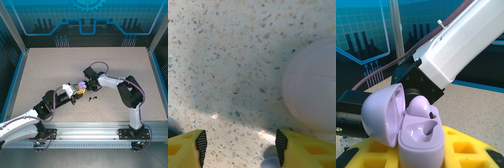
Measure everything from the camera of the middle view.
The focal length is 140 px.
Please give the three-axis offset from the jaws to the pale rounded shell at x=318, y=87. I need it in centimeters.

right: 3.6, up: 4.3, back: 1.1

